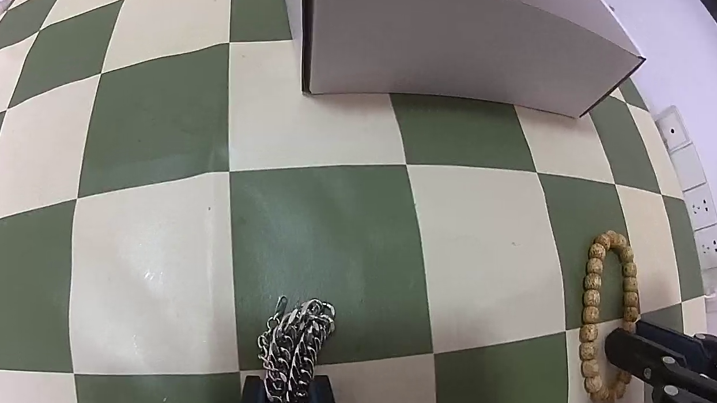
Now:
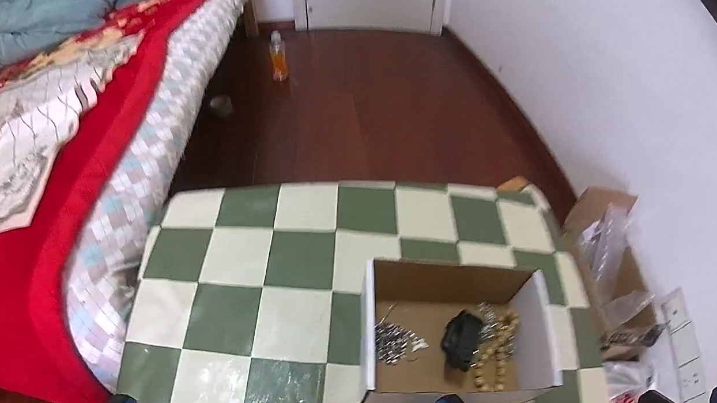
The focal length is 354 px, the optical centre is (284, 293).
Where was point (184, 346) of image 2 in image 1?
[10, 104]
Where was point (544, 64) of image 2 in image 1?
out of view
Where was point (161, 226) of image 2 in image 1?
[7, 10]
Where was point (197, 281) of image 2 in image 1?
[38, 30]
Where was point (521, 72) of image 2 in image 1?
out of view
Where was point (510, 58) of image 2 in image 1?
out of view
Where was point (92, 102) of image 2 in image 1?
out of view
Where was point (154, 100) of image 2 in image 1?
out of view
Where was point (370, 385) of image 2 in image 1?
out of view
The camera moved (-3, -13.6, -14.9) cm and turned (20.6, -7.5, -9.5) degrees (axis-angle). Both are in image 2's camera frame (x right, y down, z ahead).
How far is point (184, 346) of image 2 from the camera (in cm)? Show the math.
Match in image 1: (10, 104)
Lens distortion: too large to triangulate
Depth ≈ 35.7 cm
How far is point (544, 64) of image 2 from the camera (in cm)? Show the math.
Match in image 1: out of view, so can't triangulate
Depth ≈ 84.1 cm
